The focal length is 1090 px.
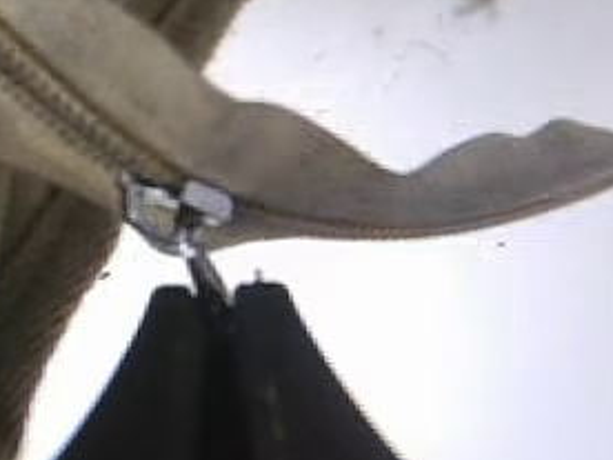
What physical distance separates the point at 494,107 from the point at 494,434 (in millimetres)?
95

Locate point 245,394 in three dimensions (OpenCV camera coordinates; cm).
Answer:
(-0.5, 1.4, 9.6)

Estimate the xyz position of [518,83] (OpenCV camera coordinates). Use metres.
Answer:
(0.056, -0.039, 0.291)

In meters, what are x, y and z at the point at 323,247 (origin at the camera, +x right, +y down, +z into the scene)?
(0.005, 0.005, 0.313)

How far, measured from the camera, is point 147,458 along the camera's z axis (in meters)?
0.085

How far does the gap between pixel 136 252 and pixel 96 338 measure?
0.031 meters

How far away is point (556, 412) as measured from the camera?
316 millimetres

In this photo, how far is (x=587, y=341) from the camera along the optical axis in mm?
309

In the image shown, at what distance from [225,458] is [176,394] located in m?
0.021

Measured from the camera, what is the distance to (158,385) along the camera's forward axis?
0.096m

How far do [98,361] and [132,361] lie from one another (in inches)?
9.46

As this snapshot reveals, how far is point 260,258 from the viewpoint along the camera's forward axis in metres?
0.317

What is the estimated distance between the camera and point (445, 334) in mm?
314

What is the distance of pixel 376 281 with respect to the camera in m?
0.313

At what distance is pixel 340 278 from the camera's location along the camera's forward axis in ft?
1.030

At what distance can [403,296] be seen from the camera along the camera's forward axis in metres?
0.313
